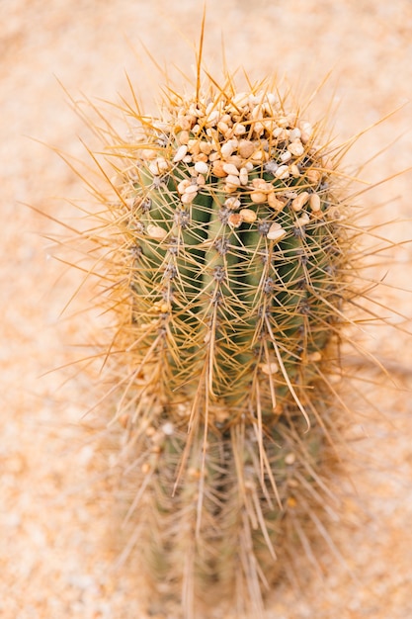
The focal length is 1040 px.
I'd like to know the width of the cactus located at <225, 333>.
10.9 cm
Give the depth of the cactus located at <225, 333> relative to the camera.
48.6 cm
